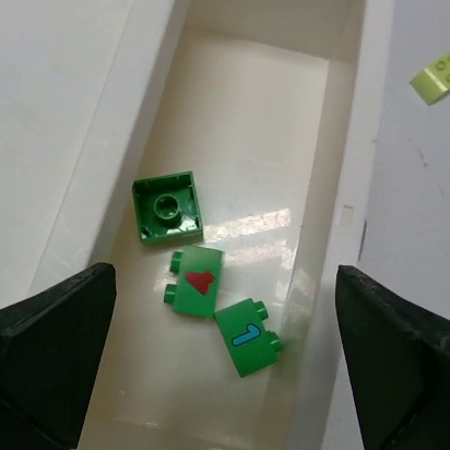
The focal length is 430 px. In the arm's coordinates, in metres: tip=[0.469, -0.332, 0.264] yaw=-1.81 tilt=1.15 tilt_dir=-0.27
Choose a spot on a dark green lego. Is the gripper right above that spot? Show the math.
Dark green lego: pixel (197, 265)
Going straight down, the gripper lands at: (220, 292)
Gap right in the picture ≈ -0.011 m
Gap up in the picture ≈ 0.013 m
Picture right, in the arm's axes = (cos(yaw), sin(yaw)) = (cos(-1.81), sin(-1.81)) = (-0.237, -0.972)
Picture up, in the arm's axes = (-sin(yaw), cos(yaw)) = (0.972, -0.237)
Move = gap right × picture right + gap up × picture up = -0.011 × (-0.237, -0.972) + 0.013 × (0.972, -0.237) = (0.015, 0.008) m
New position = tip + move = (0.469, -0.332) + (0.015, 0.008) = (0.484, -0.324) m
Length of the move = √(0.015² + 0.008²) = 0.017 m
Lined up (within 0.02 m)? 0.017 < 0.02, so yes
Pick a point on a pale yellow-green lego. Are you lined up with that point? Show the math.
Pale yellow-green lego: pixel (449, 71)
Going straight down, the gripper lands at: (220, 292)
Gap right in the picture ≈ 0.228 m
Gap up in the picture ≈ 0.236 m
Picture right, in the arm's axes = (cos(yaw), sin(yaw)) = (cos(-1.81), sin(-1.81)) = (-0.237, -0.972)
Picture up, in the arm's axes = (-sin(yaw), cos(yaw)) = (0.972, -0.237)
Move = gap right × picture right + gap up × picture up = 0.228 × (-0.237, -0.972) + 0.236 × (0.972, -0.237) = (0.175, -0.278) m
New position = tip + move = (0.469, -0.332) + (0.175, -0.278) = (0.644, -0.610) m
Length of the move = √(0.175² + (-0.278)²) = 0.328 m
Lined up (within 0.02 m)? 0.328 ≥ 0.02, so no
